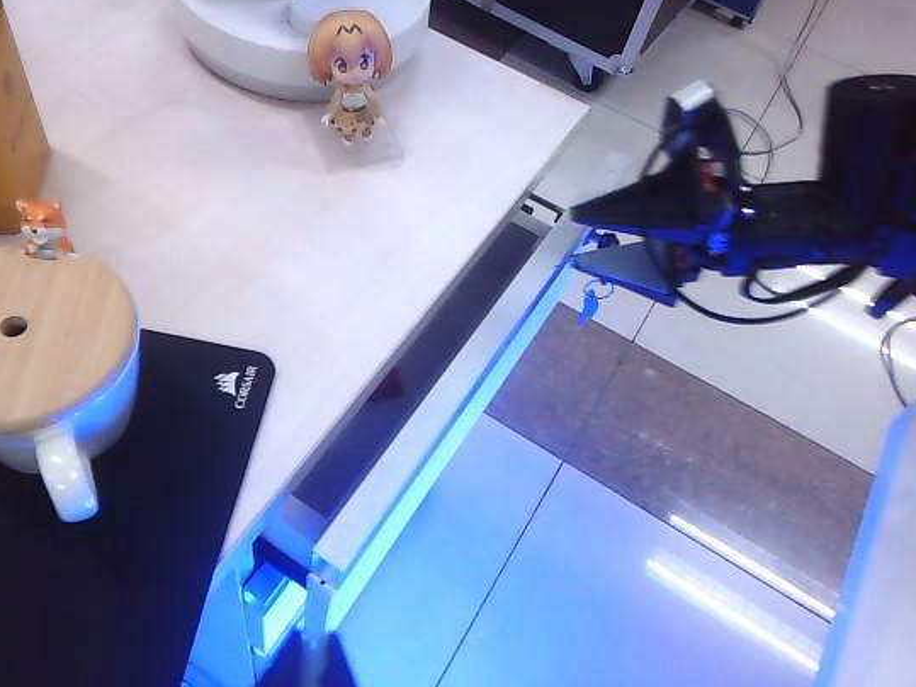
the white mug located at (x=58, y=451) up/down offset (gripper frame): 128 mm down.
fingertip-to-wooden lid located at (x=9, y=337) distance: 308 mm.
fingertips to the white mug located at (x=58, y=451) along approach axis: 205 mm.
